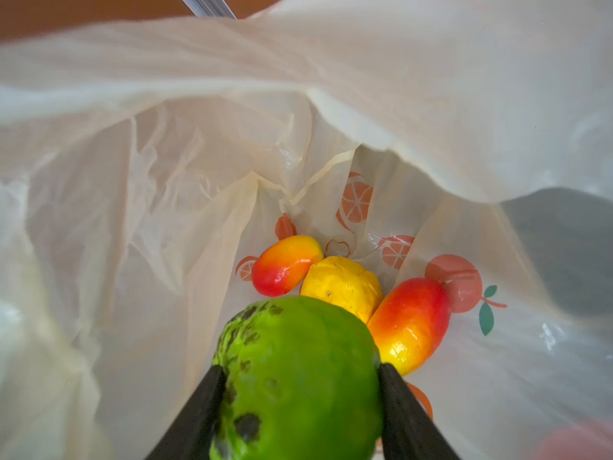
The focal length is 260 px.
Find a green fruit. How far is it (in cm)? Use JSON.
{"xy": [300, 412], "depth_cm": 7.2}
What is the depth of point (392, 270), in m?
0.259
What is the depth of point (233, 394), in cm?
7.4
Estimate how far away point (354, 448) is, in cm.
7.7
